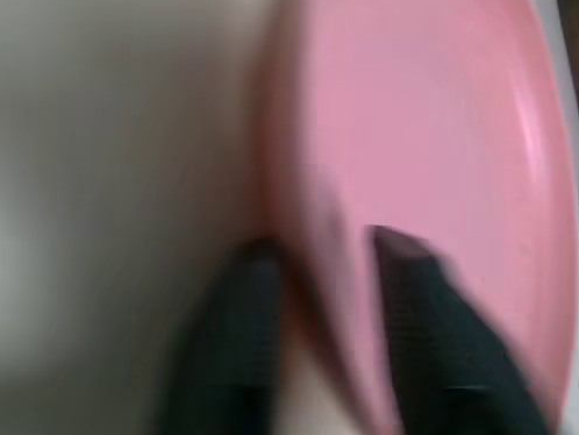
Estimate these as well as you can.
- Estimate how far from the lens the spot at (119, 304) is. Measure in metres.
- Approximately 0.085 metres
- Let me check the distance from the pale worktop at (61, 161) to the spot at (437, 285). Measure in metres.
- Approximately 0.069 metres
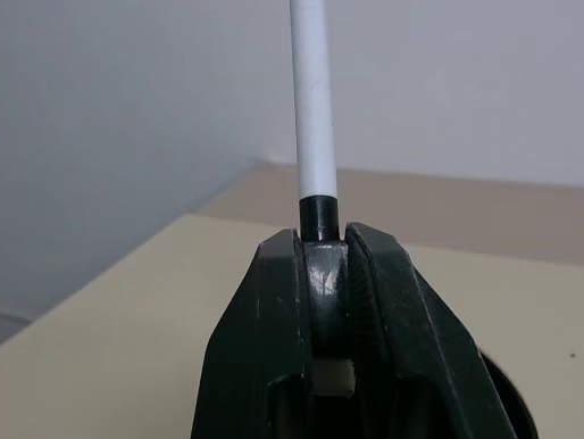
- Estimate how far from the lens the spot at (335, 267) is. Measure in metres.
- Approximately 0.086 metres
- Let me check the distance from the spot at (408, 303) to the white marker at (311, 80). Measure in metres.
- Approximately 0.056 metres
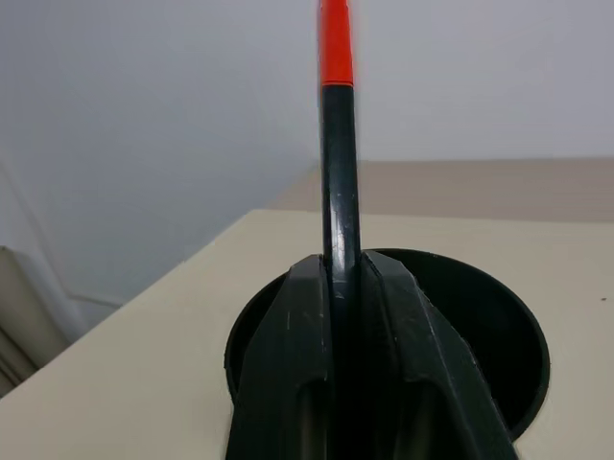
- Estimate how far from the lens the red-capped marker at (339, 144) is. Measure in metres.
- Approximately 0.101 metres
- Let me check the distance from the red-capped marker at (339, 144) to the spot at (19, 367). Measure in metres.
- Approximately 1.212 metres
